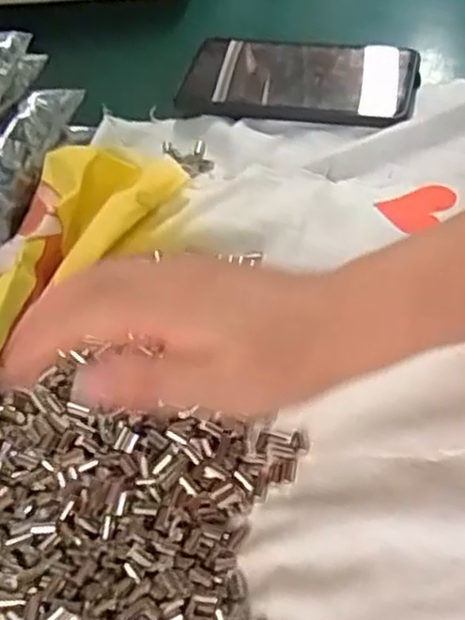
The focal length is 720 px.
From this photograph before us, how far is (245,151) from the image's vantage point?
0.471 meters

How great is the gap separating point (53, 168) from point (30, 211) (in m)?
0.029

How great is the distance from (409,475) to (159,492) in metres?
0.111

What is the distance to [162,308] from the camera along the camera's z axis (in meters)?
0.272

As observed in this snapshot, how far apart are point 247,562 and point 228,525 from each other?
0.74 inches

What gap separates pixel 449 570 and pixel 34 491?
18.5 centimetres

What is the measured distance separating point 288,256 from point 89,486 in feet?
0.563

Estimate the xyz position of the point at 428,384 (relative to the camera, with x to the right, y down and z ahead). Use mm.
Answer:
(97, 37, 340)

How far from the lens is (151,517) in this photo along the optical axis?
1.033ft

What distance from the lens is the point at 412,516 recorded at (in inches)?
11.62

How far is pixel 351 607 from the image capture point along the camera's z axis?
0.931ft

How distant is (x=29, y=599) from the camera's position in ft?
0.976

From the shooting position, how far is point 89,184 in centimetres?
43.0

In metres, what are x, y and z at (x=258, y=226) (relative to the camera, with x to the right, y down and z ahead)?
(0.018, -0.048, 0.424)

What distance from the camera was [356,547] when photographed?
29.6cm

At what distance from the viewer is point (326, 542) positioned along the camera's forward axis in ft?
0.987

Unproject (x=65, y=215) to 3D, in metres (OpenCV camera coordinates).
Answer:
(-0.090, -0.052, 0.418)
